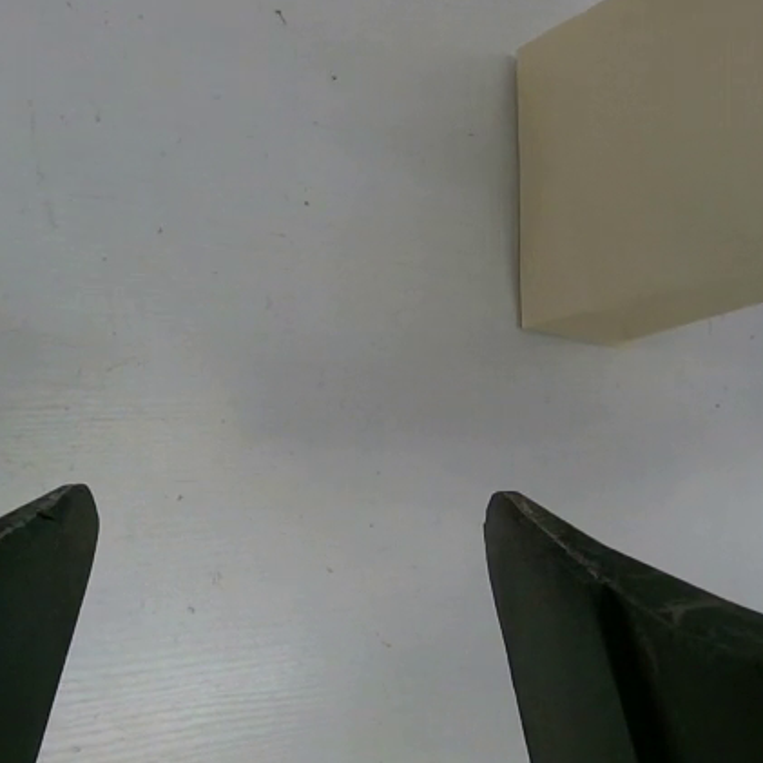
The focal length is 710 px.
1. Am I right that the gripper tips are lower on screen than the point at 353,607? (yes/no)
No.
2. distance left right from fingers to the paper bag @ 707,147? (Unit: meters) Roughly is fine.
It's 0.22 m to the right.
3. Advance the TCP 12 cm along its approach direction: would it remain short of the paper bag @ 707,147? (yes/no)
yes
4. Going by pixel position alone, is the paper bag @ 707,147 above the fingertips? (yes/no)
Yes.
